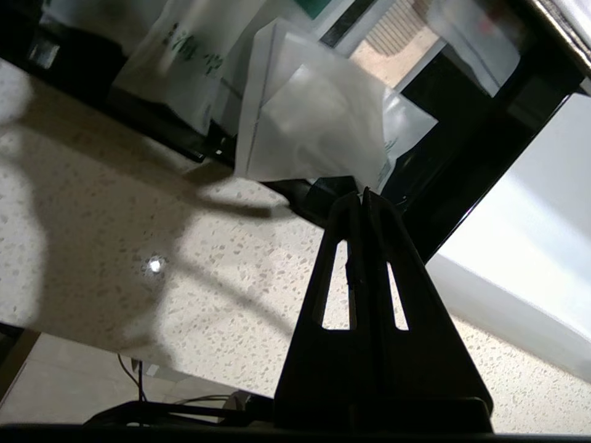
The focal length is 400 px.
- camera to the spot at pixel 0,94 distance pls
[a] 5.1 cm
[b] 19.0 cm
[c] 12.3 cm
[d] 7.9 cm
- [b]
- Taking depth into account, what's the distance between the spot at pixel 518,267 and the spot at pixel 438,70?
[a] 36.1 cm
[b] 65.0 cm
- [a]
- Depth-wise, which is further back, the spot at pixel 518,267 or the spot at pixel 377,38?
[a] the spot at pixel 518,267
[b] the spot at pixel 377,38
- [a]
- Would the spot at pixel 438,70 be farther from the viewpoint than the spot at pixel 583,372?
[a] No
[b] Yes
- [a]
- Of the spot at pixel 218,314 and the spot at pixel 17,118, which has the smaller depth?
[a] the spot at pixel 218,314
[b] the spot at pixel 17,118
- [b]
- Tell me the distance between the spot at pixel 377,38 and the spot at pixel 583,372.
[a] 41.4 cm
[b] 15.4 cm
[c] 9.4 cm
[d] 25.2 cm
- [a]
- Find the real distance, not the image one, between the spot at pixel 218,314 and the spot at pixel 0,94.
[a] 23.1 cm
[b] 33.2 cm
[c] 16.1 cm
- [c]
